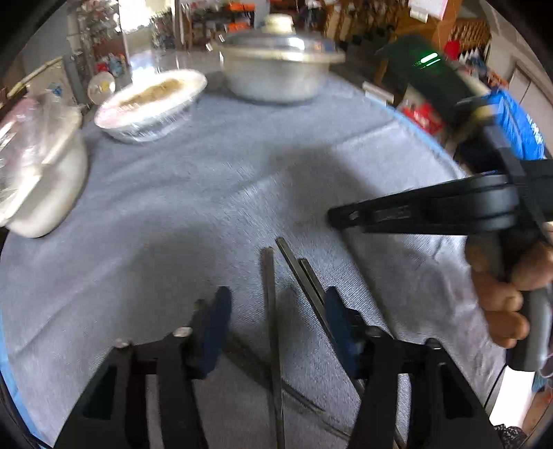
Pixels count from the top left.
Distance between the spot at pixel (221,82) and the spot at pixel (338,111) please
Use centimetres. 23.0
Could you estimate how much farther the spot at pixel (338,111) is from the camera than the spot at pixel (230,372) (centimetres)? 17.3
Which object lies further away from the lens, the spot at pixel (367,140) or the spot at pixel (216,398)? spot at pixel (367,140)
